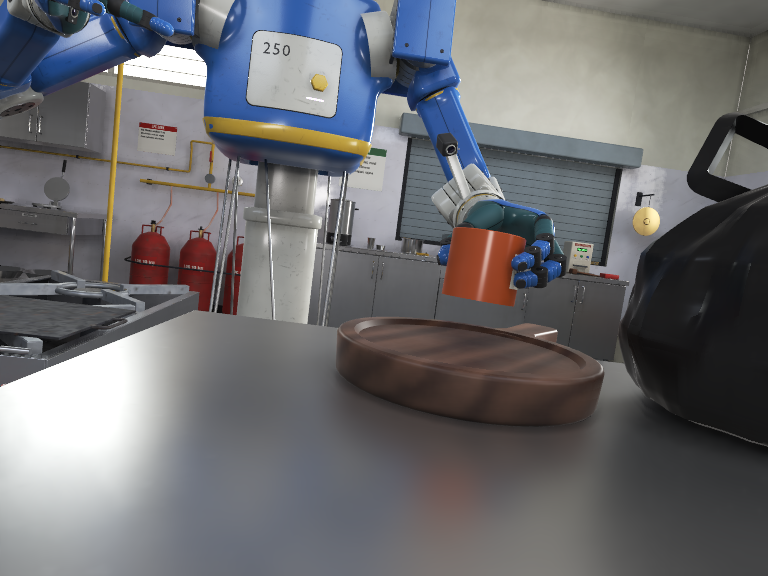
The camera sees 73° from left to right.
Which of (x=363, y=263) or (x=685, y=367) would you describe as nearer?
(x=685, y=367)

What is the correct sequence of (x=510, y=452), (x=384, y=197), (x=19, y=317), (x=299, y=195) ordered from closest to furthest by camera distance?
(x=510, y=452) → (x=299, y=195) → (x=19, y=317) → (x=384, y=197)

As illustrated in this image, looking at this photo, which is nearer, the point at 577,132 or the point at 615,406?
the point at 615,406

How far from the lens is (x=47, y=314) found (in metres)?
1.67

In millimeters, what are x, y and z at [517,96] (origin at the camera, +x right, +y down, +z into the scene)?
(1303, -1869, 5108)

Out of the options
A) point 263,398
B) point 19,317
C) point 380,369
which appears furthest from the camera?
point 19,317

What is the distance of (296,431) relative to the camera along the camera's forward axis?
29.1 centimetres

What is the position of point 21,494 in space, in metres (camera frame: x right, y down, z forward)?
(-0.137, 0.078, 0.197)

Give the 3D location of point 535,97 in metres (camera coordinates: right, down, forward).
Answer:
(1.483, -1.865, 5.124)

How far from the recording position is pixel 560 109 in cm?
515.8

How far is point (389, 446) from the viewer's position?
0.939ft

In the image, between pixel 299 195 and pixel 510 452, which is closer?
pixel 510 452

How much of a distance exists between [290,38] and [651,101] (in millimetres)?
5358

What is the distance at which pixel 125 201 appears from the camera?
4.89 m

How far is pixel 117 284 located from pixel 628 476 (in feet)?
9.53

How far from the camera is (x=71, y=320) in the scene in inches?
64.06

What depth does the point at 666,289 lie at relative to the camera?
0.39m

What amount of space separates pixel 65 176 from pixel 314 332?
206.10 inches

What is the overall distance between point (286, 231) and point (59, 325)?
88.4 centimetres

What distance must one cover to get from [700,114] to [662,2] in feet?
3.90

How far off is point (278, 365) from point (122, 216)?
16.808ft

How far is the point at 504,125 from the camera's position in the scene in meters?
5.13

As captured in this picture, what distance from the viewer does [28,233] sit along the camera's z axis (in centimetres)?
484.8
